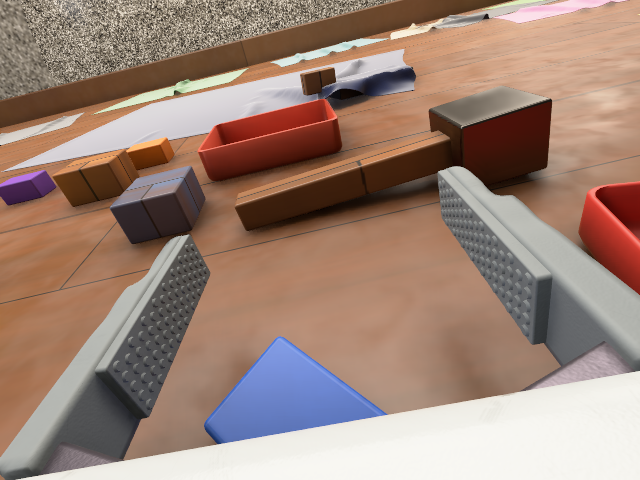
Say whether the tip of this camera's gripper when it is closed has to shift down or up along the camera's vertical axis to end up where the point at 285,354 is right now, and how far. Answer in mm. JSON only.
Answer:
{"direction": "down", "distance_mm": 40}

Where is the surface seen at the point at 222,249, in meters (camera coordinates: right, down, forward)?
(-0.066, 0.006, 0.233)

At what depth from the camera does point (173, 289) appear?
125 millimetres

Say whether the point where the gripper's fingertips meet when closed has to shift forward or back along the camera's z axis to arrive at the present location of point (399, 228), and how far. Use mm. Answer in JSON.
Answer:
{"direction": "forward", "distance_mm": 63}

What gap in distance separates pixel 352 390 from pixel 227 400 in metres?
0.036

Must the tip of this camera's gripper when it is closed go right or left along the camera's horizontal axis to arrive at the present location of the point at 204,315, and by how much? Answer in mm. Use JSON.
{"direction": "left", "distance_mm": 58}

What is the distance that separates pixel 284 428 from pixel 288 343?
0.024 metres

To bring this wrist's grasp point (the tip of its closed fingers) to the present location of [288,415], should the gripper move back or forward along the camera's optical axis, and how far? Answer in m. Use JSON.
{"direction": "back", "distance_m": 0.054}

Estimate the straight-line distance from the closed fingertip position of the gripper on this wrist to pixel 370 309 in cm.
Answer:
4.7

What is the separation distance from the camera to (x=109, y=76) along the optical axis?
150.6cm

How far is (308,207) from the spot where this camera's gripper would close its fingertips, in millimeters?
95

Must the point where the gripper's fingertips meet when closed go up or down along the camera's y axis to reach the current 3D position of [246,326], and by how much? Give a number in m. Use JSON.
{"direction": "down", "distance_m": 0.048}

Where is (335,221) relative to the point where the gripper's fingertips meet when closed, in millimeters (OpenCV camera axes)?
(12, -7, 86)

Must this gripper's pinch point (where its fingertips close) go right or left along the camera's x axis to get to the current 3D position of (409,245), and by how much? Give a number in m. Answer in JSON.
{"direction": "right", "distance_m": 0.052}

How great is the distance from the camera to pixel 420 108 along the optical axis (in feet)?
1.357

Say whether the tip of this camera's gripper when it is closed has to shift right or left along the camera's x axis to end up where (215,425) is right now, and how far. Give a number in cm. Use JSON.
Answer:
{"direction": "left", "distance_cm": 2.7}

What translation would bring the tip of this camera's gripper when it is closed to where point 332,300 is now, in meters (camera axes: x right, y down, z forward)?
(0.008, 0.035, 0.023)

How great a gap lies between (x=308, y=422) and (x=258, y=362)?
0.076 ft

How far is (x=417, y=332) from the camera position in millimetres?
142

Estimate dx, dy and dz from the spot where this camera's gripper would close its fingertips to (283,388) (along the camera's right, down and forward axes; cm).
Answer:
(-0.8, 4.8, -4.9)
